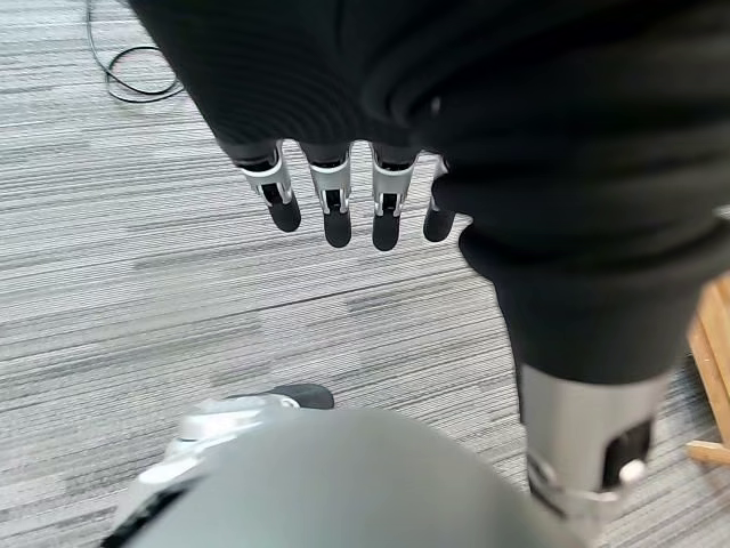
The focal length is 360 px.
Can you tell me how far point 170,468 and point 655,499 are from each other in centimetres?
75.2

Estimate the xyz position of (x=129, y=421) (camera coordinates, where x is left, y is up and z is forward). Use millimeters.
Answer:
(317, -166, 468)

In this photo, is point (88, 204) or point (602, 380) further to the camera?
point (88, 204)

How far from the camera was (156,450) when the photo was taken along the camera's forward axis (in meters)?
0.47

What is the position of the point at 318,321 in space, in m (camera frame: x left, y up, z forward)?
(0.082, -0.040, 0.543)

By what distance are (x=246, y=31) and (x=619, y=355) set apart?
3.30 inches

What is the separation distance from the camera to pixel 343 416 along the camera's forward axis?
211 millimetres

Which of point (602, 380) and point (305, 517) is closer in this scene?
point (602, 380)

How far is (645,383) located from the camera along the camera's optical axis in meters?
0.06

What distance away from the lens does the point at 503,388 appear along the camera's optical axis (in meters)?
0.58

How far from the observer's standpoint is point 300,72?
68 millimetres

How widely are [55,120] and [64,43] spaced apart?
144 mm

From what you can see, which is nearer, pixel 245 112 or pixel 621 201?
pixel 621 201

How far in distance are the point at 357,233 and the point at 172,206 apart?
0.28 meters

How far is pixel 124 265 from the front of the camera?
1.671 ft

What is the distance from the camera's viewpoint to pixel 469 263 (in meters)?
0.08

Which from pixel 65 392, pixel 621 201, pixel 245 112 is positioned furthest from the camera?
pixel 65 392

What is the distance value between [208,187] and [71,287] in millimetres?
231

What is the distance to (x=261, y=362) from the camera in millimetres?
514

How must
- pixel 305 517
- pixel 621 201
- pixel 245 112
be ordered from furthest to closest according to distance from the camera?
pixel 305 517 > pixel 245 112 > pixel 621 201

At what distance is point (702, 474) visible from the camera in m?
0.64

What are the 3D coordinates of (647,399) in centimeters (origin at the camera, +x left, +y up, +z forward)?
(-5.0, -1.9, 6.5)

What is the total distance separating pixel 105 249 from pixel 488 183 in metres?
0.60
